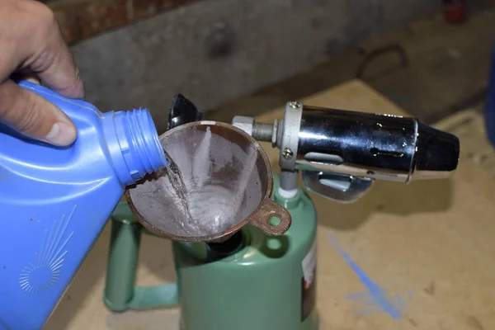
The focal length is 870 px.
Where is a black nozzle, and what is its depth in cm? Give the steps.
Position in the image: (435, 153)
Edges: (432, 177), (437, 129)
Apparent span = √((437 - 432)² + (177 - 129)²) = 48 px
True span ≈ 3.6 cm
Distance from the camera = focal length · true span / apparent span = 870 · 3.6 / 48 = 65.2 cm
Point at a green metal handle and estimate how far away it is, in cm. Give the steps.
Position in the image: (128, 268)
Edges: (117, 205), (140, 308)
Apparent span = √((140 - 117)² + (308 - 205)²) = 106 px
True span ≈ 8.9 cm
Distance from the camera = focal length · true span / apparent span = 870 · 8.9 / 106 = 73.0 cm
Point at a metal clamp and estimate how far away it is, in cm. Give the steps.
Position in the image: (289, 135)
Edges: (285, 169), (294, 101)
Apparent span = √((294 - 285)² + (169 - 101)²) = 69 px
True span ≈ 5.1 cm
Distance from the camera = focal length · true span / apparent span = 870 · 5.1 / 69 = 64.3 cm
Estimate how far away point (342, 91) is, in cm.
100.3
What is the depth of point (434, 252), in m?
0.82
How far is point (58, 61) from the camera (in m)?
0.62
